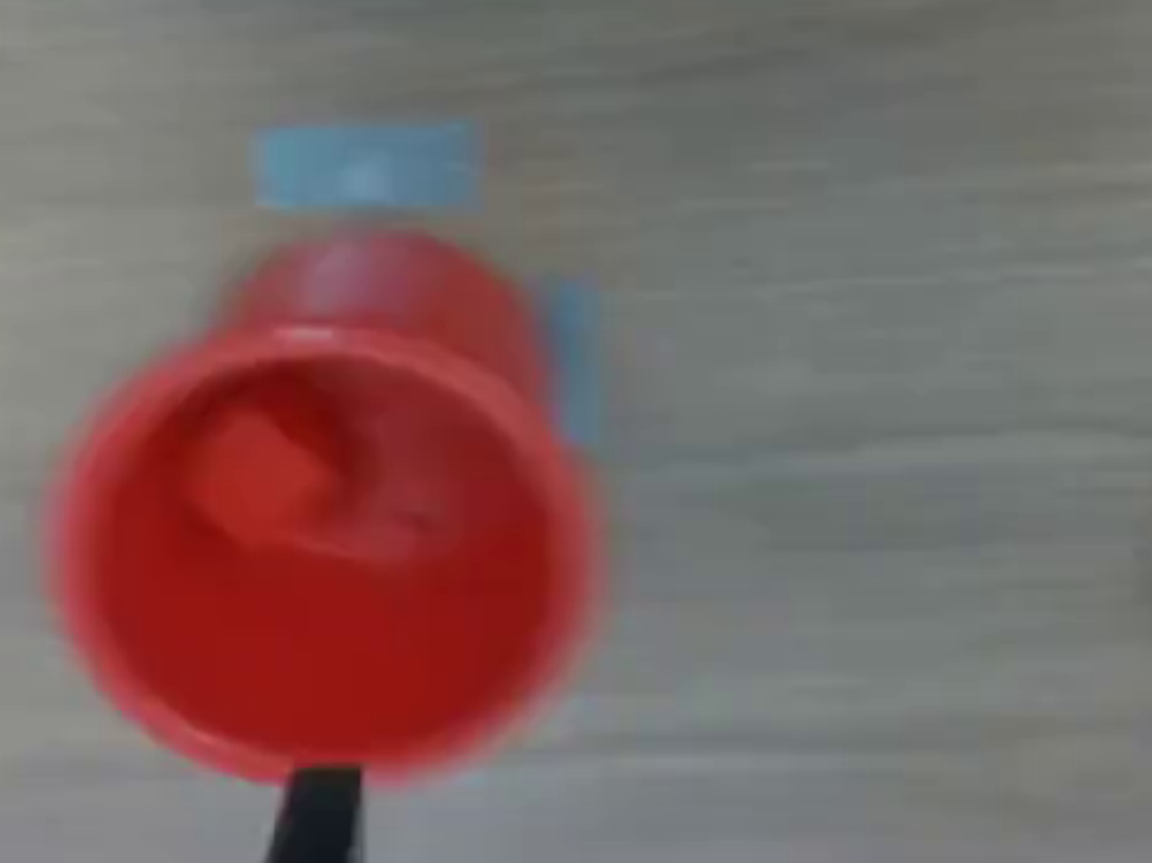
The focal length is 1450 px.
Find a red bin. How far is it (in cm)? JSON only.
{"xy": [323, 542], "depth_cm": 32.5}
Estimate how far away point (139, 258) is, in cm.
30.9
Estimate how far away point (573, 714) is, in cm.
35.1
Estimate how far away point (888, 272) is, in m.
0.30
